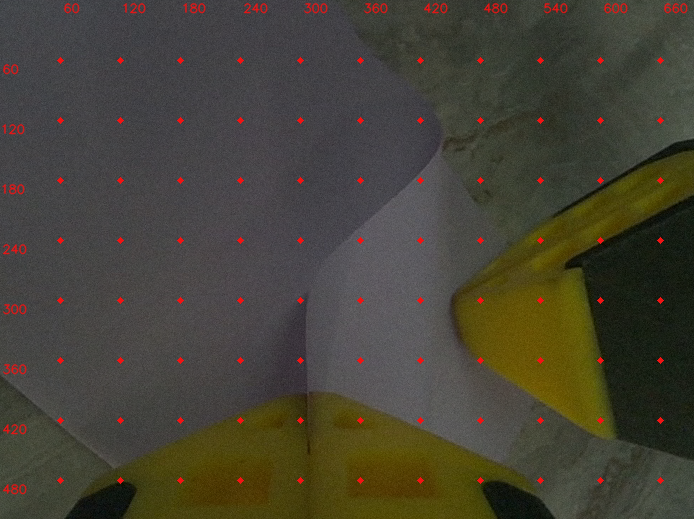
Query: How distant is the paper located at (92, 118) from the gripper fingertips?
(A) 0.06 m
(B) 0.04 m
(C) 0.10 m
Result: A
